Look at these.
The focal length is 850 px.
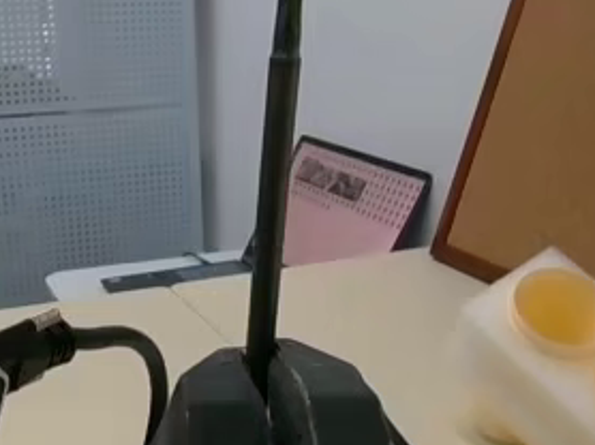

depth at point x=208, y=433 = 7.3 cm.
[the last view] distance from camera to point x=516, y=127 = 86.1 cm.
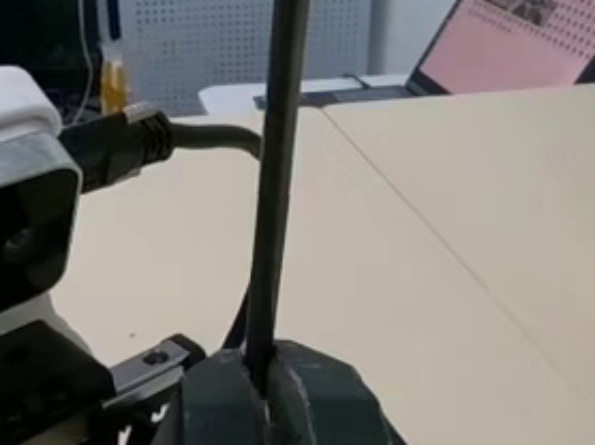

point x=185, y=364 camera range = 19.4 cm.
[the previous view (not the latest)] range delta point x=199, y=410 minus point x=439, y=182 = -97.4 cm.
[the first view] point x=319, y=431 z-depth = 7.4 cm.
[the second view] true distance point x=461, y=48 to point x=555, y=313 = 80.9 cm.
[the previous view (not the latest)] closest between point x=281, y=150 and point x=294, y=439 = Point x=294, y=439.
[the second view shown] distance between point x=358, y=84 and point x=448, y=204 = 71.3 cm.
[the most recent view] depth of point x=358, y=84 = 129.9 cm.
